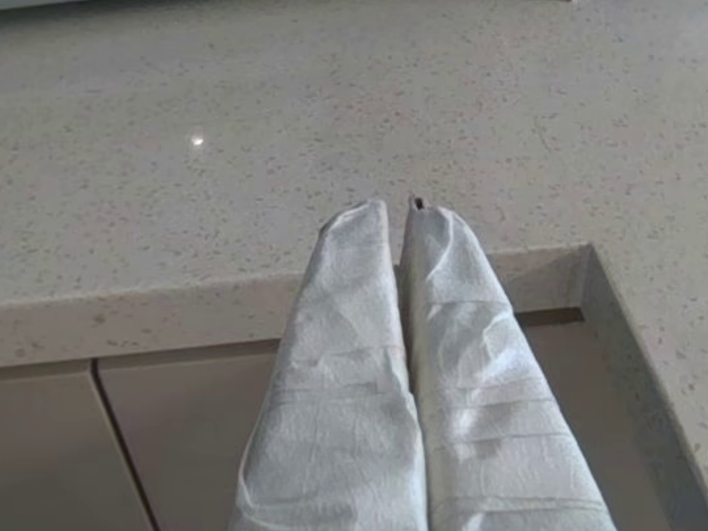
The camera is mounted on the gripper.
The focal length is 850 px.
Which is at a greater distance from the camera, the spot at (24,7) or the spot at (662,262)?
The spot at (24,7).

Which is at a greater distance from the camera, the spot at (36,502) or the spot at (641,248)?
The spot at (36,502).

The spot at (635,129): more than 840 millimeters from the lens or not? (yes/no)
No.

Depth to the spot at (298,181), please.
384 millimeters.

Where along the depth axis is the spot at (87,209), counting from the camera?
382 millimeters.

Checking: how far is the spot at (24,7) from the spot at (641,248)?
345 millimeters.

